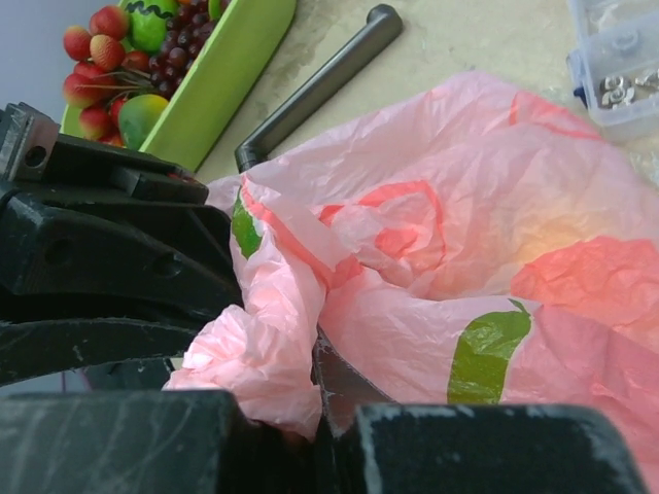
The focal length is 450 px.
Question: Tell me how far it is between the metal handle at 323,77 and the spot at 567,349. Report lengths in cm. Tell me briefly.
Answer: The distance is about 30.1 cm.

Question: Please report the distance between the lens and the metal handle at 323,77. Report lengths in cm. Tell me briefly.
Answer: Maybe 39.1 cm.

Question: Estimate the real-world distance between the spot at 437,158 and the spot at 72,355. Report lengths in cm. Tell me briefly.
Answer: Looks like 19.9 cm.

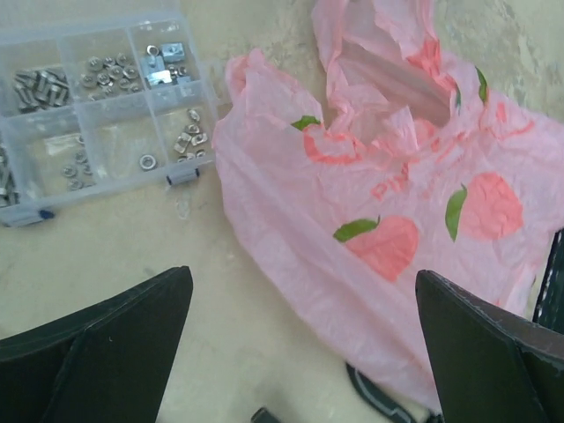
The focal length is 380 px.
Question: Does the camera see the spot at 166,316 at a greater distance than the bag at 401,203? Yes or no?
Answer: no

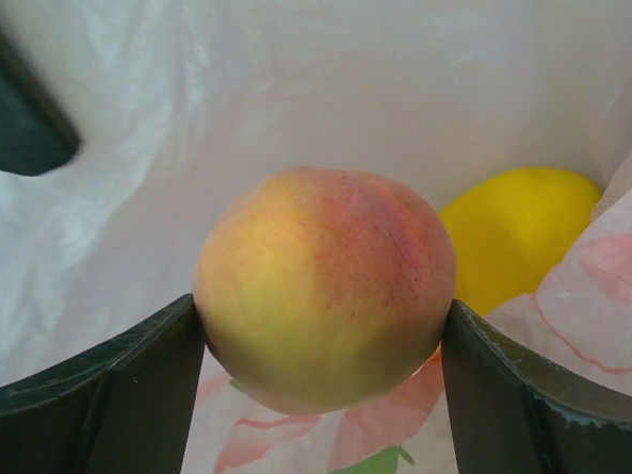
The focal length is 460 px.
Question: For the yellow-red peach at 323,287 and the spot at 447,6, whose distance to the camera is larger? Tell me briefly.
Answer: That's the spot at 447,6.

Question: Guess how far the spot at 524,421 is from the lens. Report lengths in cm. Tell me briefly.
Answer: The camera is 7.6 cm from the spot at 524,421.

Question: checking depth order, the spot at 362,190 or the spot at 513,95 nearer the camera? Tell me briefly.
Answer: I'd say the spot at 362,190.

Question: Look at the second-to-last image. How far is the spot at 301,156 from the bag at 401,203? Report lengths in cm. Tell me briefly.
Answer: They're about 9.1 cm apart.

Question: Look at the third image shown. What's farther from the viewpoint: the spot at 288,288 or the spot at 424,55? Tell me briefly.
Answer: Looks like the spot at 424,55.

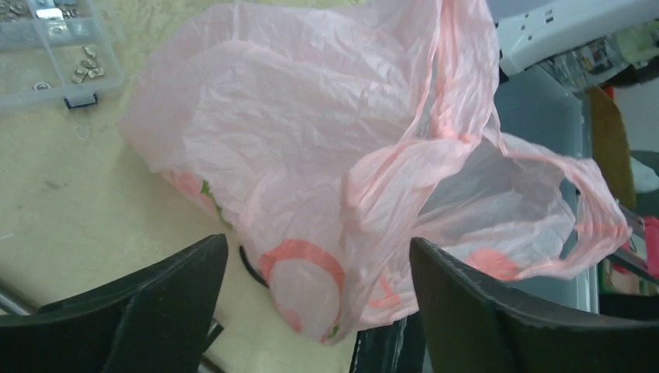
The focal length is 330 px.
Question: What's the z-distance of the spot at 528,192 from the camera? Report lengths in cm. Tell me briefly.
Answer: That's 33.0 cm.

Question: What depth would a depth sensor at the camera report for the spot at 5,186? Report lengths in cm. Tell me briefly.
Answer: I'd estimate 29.3 cm.

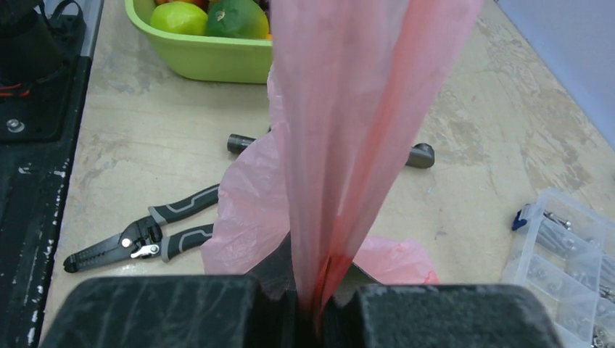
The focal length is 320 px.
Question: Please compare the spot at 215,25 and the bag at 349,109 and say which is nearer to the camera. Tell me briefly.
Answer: The closer one is the bag at 349,109.

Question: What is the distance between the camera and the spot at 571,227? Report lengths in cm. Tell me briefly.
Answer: The camera is 36.2 cm from the spot at 571,227.

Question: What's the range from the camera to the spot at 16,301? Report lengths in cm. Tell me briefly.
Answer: The depth is 24.6 cm.

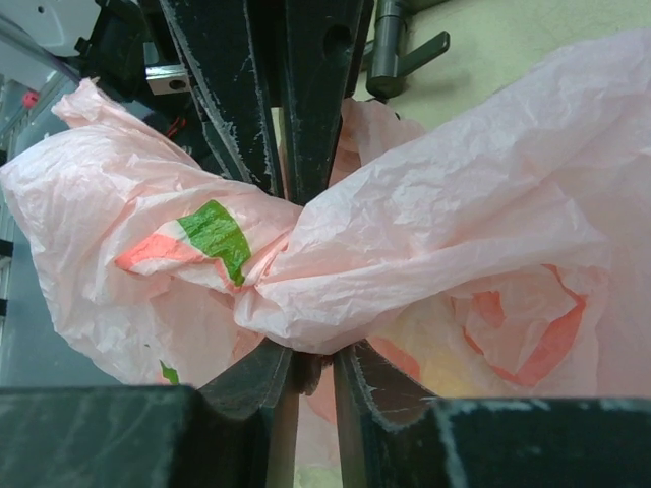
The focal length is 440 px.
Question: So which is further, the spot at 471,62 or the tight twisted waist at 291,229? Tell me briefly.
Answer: The spot at 471,62 is farther.

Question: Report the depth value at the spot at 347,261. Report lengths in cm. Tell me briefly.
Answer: Approximately 9.7 cm.

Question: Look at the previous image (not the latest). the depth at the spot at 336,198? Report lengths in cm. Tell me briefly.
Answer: Around 7.8 cm.

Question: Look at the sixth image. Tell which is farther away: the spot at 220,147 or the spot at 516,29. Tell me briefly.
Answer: I'd go with the spot at 516,29.

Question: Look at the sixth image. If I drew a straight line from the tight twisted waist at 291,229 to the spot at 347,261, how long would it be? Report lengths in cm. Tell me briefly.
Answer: About 1.6 cm, straight-line.

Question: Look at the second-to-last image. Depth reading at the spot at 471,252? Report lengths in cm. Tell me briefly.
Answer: Maybe 33.6 cm.

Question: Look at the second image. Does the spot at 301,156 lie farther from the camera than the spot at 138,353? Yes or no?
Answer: yes

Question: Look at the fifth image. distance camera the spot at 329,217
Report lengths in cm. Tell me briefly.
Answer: The spot at 329,217 sits about 8.0 cm away.

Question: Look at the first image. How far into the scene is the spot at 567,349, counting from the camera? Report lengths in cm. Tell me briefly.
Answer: I'd say 17.6 cm.

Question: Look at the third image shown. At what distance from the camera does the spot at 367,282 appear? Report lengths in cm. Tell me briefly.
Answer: About 11.6 cm from the camera.

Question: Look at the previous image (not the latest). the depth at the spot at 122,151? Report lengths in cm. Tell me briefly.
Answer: Close to 33.0 cm.

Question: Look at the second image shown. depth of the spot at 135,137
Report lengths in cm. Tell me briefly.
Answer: The spot at 135,137 sits about 34.5 cm away.

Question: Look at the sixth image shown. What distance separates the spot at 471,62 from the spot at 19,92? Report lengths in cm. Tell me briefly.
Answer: Looks like 117.5 cm.

